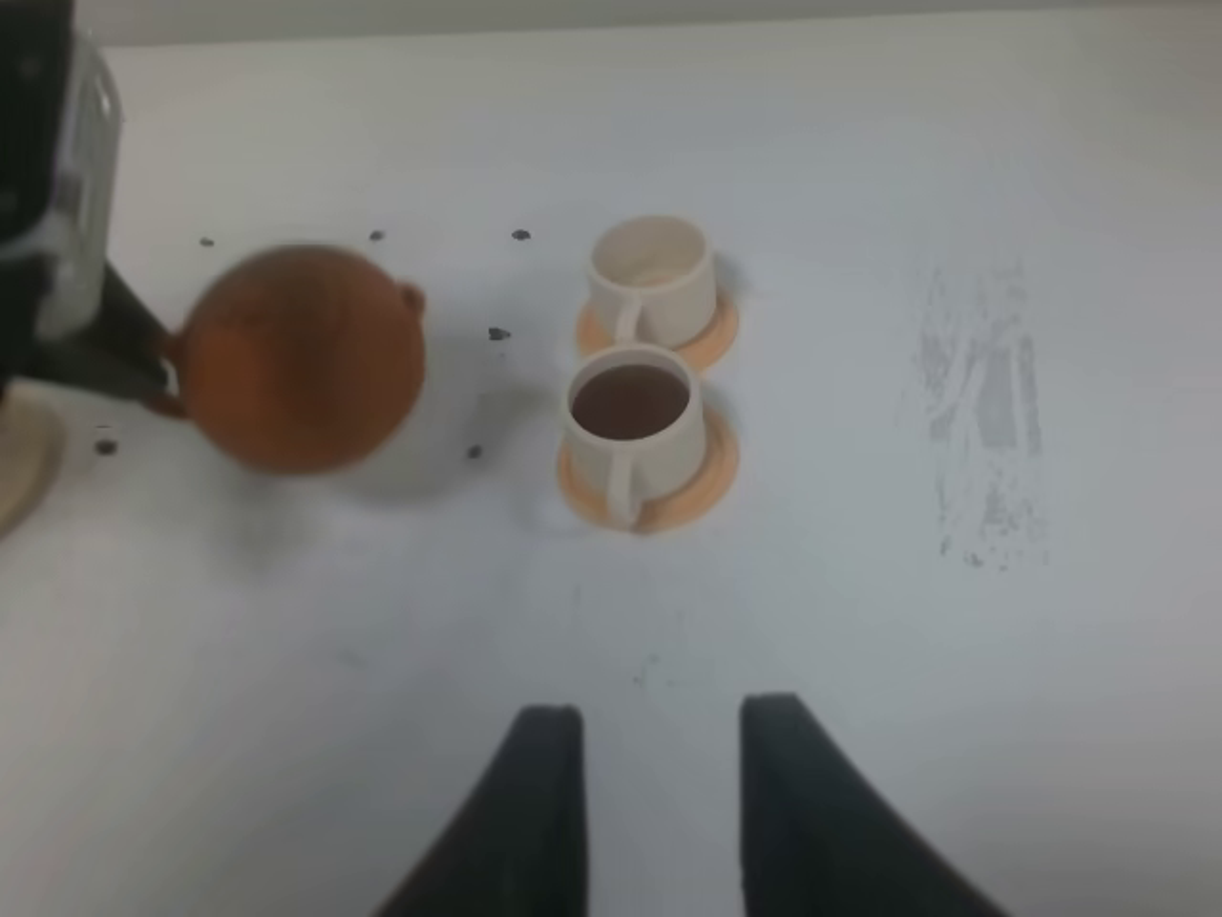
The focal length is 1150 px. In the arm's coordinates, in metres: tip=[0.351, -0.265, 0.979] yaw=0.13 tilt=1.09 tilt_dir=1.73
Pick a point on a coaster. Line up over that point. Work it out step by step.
Coaster: pixel (663, 514)
Spot straight below the gripper: below the image
Error right in the image ≈ 0.002 m
Error up in the image ≈ 0.218 m
Image right, in the arm's axes = (cos(yaw), sin(yaw)) = (cos(0.13), sin(0.13)) = (0.992, 0.130)
Image up, in the arm's axes = (-sin(yaw), cos(yaw)) = (-0.130, 0.992)
Move = error right * image right + error up * image up = 0.002 * (0.992, 0.130) + 0.218 * (-0.130, 0.992) = (-0.026, 0.217) m
Goal = tip + move = (0.351, -0.265) + (-0.026, 0.217) = (0.325, -0.048) m
Distance to move = sqrt((-0.026)^2 + 0.217^2) = 0.219 m
Lined up before moving (within 0.02 m)? 0.219 >= 0.02, so no
